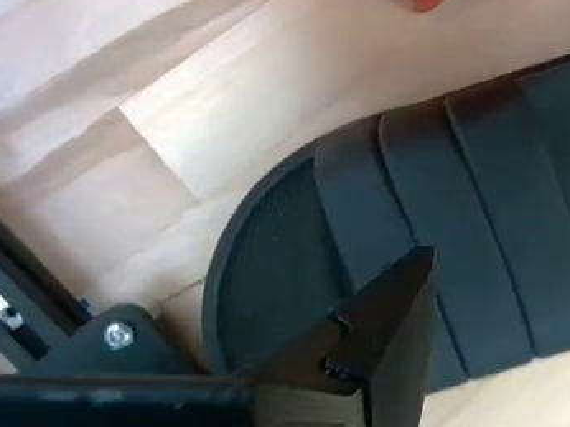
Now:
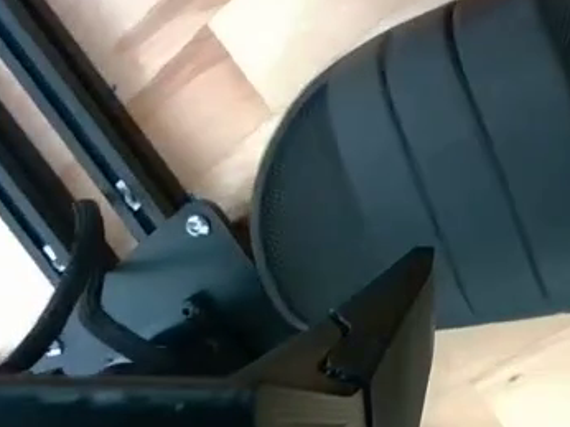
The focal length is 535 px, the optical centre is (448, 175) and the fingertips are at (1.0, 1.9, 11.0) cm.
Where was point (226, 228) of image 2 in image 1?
[155, 332]
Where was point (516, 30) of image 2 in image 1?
[505, 121]
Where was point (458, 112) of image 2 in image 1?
[456, 188]
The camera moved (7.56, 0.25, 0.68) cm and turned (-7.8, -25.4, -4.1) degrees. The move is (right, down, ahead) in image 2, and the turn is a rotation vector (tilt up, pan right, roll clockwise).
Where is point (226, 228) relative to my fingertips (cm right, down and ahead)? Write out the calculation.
Same point in image 1: (155, 332)
Lens distortion: small
With the camera's turn undone = (155, 332) rotated by (7.8, 25.4, 4.1) degrees = (415, 230)
Shift in x = 415 − 226 = 189 px
Pixels from centre = 415 − 448 = -33 px
Depth = (focal length × move right − pixels from centre × move ahead) / shift = (535 × 7.56 − (-33) × 0.68) / 189 = (4044.6 − (-22.44)) / 189 = 4067.04 / 189 = 21.5 cm
Right of the camera = (x − centre x) × depth / focal length = (226 − 448) × 21.5 / 535 = -8.9 cm
Down from the camera = (y − centre y) × depth / focal length = (228 − 175) × 21.5 / 535 = 2.1 cm
From the fingertips = (right, down, depth) − fingertips = (-8.9, 2.1, 21.5) − (1.0, 1.9, 11.0) = (-9.9, 0.2, 10.5) cm
Between the fingers? no
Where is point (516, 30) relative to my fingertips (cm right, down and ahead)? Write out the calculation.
Same point in image 1: (505, 121)
Lens distortion: small
With the camera's turn undone = (505, 121) rotated by (7.8, 25.4, 4.1) degrees = (789, 44)
Shift in x = 789 − 516 = 273 px
Pixels from centre = 789 − 448 = 341 px
Depth = (focal length × move right − pixels from centre × move ahead) / shift = (535 × 7.56 − 341 × 0.68) / 273 = (4044.6 − 231.88) / 273 = 3812.72 / 273 = 14.0 cm
Right of the camera = (x − centre x) × depth / focal length = (516 − 448) × 14.0 / 535 = 1.8 cm
Down from the camera = (y − centre y) × depth / focal length = (30 − 175) × 14.0 / 535 = -3.8 cm
From the fingertips = (right, down, depth) − fingertips = (1.8, -3.8, 14.0) − (1.0, 1.9, 11.0) = (0.8, -5.7, 3.0) cm
Between the fingers? no
